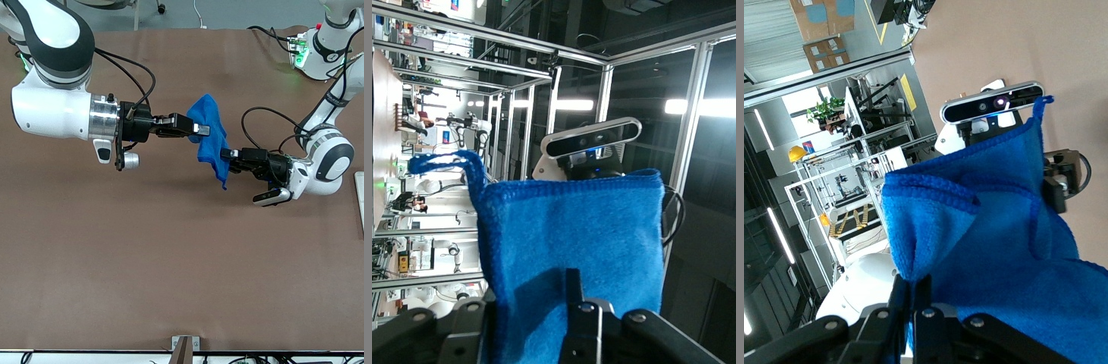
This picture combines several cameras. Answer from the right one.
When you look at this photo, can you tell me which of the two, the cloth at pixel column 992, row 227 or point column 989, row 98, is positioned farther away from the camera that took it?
Point column 989, row 98.

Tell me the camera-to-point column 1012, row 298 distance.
That's 6.1 inches.

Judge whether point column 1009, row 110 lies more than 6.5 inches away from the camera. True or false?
true

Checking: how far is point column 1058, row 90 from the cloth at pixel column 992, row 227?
Roughly 20.3 inches.

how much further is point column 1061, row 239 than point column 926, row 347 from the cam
It's 4.6 inches deeper.

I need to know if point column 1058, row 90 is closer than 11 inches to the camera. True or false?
false

